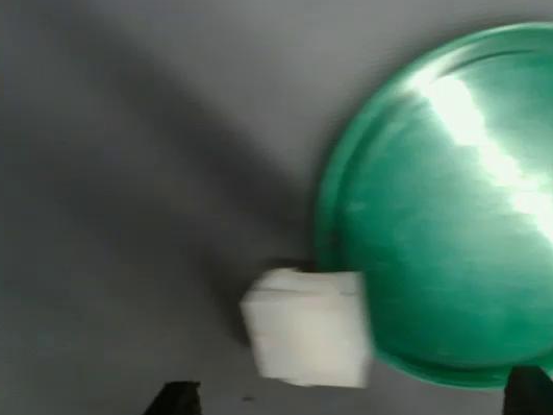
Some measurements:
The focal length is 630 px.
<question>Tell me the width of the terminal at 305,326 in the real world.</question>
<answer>approx. 3.0 cm</answer>
